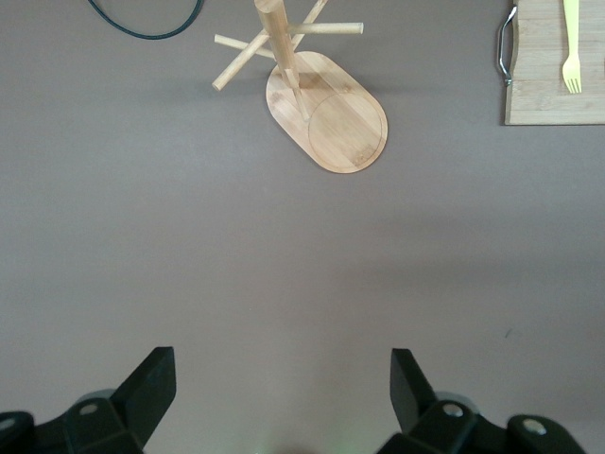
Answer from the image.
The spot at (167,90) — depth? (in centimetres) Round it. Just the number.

61

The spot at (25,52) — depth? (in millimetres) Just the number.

604

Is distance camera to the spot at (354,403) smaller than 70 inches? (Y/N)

Y.

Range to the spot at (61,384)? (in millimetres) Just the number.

694

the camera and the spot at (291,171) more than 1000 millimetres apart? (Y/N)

N.

